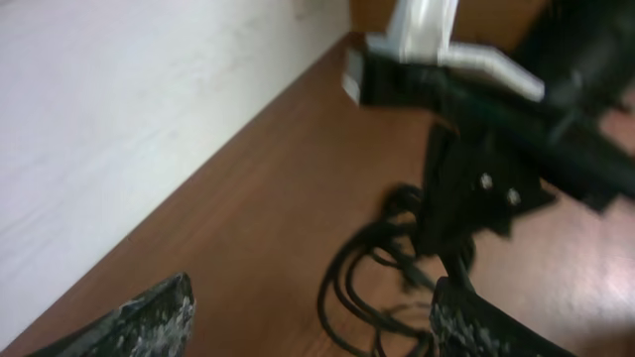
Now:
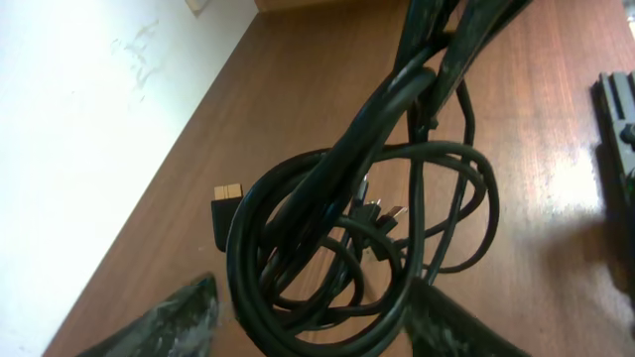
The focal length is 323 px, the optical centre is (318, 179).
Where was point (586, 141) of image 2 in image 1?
out of view
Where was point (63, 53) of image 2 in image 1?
[184, 25]
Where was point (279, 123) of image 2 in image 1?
[344, 139]
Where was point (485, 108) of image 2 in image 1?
hidden
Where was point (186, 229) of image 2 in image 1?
[234, 209]
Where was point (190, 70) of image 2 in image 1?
[275, 67]
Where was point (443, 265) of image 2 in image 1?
hidden
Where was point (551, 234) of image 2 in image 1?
[592, 327]
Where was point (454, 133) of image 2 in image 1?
hidden
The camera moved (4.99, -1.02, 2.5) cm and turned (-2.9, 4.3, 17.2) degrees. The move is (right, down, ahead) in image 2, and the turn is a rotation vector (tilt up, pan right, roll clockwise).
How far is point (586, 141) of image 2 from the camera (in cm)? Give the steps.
In image 1: out of view, so can't triangulate
Estimated depth ≈ 43.0 cm
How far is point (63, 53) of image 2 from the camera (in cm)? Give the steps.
In image 1: (184, 25)
Lens distortion: small
Corrected for the turn = (184, 25) rotated by (2.9, -4.3, -17.2) degrees = (106, 52)
Shift in x = 106 − 63 = 43 px
Pixels from centre = 106 − 318 = -212 px
Depth = (focal length × move right − pixels from centre × move ahead) ÷ shift = (323 × 4.99 − (-212) × 2.5) ÷ 43 = (1611.77 − (-530)) ÷ 43 = 2141.77 ÷ 43 = 49.8 cm
